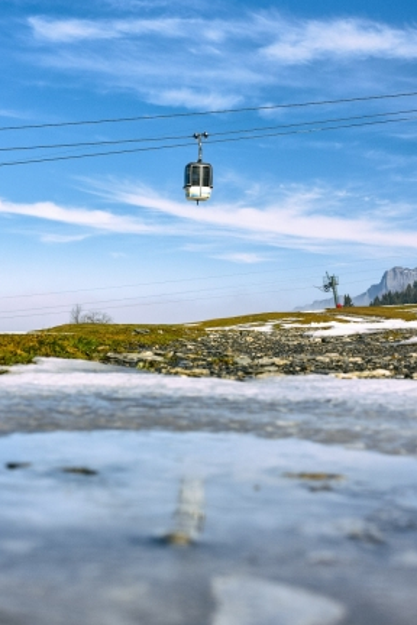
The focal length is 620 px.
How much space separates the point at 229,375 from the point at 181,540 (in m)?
8.01

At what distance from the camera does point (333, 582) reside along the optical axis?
2.44 metres

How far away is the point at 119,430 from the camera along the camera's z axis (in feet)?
18.4

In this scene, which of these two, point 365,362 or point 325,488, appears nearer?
point 325,488

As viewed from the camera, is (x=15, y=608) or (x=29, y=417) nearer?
(x=15, y=608)

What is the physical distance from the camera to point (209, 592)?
2.30m

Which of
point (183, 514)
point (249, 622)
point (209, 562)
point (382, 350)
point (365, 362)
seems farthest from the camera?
point (382, 350)

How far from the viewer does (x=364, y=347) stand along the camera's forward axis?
21175 millimetres

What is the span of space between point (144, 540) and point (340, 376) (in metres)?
7.86

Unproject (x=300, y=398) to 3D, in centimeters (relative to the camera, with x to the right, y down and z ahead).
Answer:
(115, 108, 778)

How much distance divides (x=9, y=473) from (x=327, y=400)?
4545 mm

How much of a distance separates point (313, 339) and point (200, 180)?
930 cm

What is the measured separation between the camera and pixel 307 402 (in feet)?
24.4

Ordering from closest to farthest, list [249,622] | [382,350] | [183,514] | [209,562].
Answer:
[249,622]
[209,562]
[183,514]
[382,350]

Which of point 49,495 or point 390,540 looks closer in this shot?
point 390,540

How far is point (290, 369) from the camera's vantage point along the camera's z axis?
12.4m

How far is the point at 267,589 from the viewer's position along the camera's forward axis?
235 centimetres

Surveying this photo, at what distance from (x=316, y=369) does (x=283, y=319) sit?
6733 cm

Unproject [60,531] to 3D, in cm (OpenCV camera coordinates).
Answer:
(-71, 105, 293)

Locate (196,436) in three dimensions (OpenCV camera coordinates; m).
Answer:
(-0.11, 1.09, 5.41)

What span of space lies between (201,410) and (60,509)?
3607mm

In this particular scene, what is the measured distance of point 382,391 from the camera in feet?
27.2

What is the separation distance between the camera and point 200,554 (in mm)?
2677
